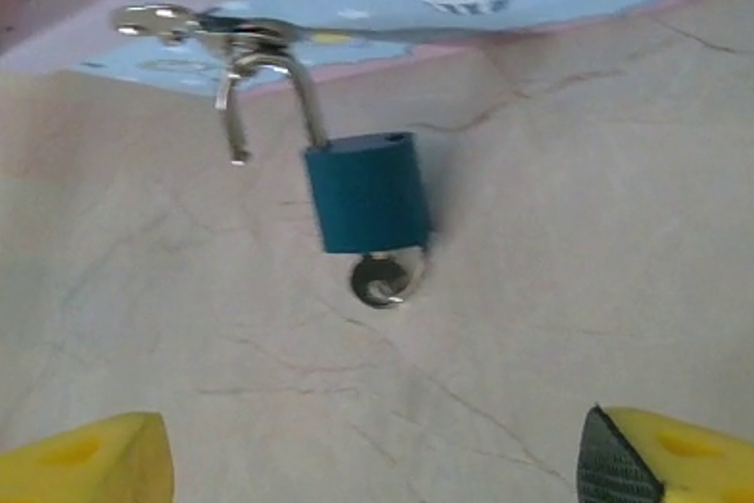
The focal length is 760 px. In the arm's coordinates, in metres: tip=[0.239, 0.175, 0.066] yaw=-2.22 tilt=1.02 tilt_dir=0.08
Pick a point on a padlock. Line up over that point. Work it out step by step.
Padlock: pixel (365, 181)
Going straight down, the gripper lands at: (624, 414)
Offset right in the picture ≈ -0.043 m
Offset up in the picture ≈ 0.047 m
Picture right, in the arm's axes = (cos(yaw), sin(yaw)) = (cos(-2.22), sin(-2.22)) = (-0.605, -0.797)
Picture up, in the arm's axes = (-sin(yaw), cos(yaw)) = (0.797, -0.605)
Move = offset right × picture right + offset up × picture up = -0.043 × (-0.605, -0.797) + 0.047 × (0.797, -0.605) = (0.063, 0.006) m
Goal = tip + move = (0.239, 0.175) + (0.063, 0.006) = (0.302, 0.181) m
Length of the move = √(0.063² + 0.006²) = 0.063 m
Lined up before moving (within 0.02 m)? 0.063 ≥ 0.02, so no
